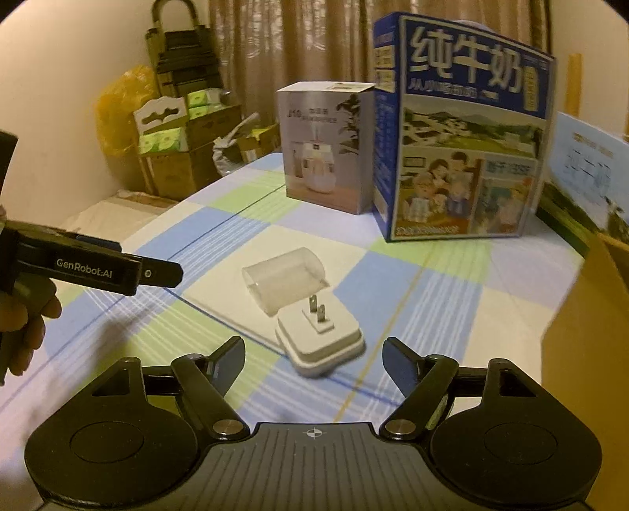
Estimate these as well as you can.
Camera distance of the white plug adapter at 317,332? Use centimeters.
22.4 cm
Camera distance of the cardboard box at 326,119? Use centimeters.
35.7 cm
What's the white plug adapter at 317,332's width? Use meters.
0.060 m
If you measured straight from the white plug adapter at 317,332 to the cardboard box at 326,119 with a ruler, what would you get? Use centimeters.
28.4 cm
